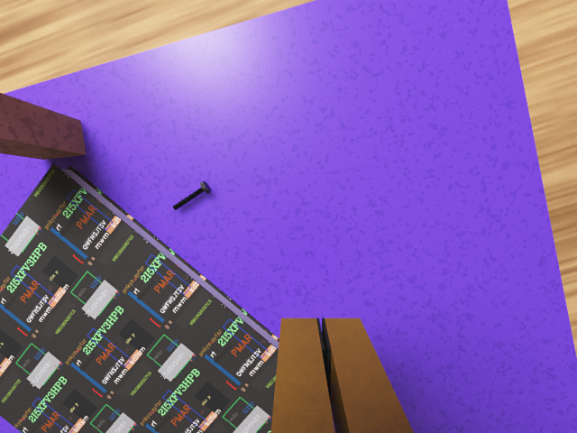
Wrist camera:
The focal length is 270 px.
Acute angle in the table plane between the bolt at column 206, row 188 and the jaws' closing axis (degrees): 32
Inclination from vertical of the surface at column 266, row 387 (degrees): 90
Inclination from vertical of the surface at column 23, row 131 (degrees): 0
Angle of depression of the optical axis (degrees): 85
